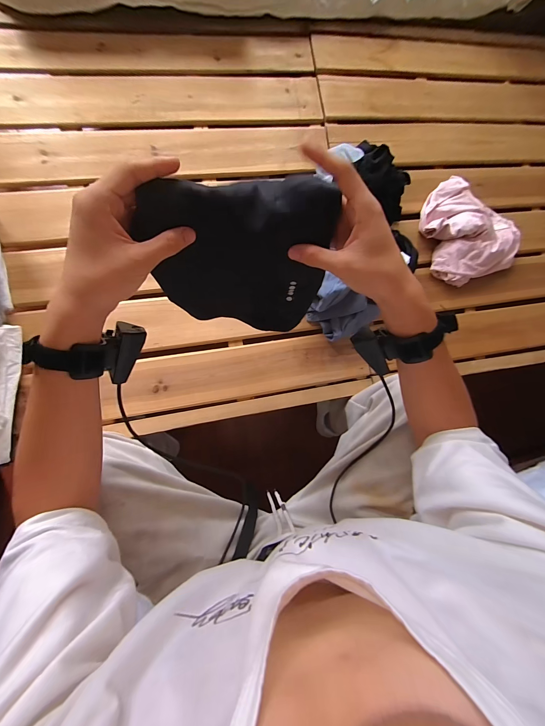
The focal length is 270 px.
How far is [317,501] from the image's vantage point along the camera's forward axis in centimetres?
55.1

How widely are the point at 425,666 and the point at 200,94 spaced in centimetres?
99.7

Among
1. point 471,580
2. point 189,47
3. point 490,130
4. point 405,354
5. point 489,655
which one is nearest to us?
point 489,655

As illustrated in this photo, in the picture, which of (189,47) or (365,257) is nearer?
(365,257)

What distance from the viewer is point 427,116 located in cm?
75.5

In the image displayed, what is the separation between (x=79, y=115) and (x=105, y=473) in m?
0.779

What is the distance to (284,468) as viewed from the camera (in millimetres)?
996

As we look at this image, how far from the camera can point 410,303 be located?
285 millimetres

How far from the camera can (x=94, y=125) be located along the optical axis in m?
0.617

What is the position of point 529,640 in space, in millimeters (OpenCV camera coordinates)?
(153, 165, 159)

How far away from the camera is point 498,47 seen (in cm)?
87.8

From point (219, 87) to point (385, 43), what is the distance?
52.3cm

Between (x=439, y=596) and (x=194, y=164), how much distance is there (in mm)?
828

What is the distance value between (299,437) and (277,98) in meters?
1.021

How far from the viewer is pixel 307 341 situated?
63.4cm

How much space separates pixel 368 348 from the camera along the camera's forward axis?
0.347 meters

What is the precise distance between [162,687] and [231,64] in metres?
1.094

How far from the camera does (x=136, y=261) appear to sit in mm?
247

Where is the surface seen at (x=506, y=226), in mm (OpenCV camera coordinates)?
(656, -382, 749)

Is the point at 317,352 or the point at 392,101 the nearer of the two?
the point at 317,352

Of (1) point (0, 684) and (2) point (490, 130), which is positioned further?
(2) point (490, 130)

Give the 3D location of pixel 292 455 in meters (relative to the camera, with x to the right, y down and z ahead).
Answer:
(0.075, 0.349, 1.012)

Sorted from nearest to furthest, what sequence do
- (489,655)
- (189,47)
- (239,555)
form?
(489,655), (239,555), (189,47)
